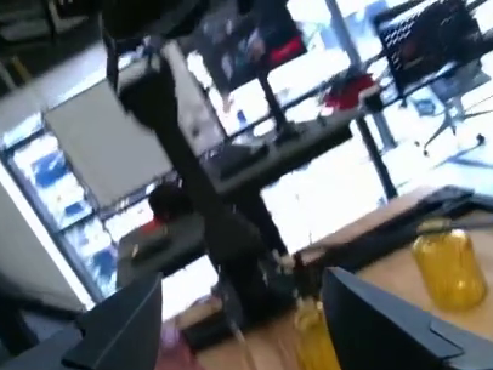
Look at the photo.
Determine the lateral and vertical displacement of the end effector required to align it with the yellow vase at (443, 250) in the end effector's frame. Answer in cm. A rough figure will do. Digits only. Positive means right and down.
25, 13
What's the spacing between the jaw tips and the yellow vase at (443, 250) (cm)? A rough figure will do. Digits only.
41
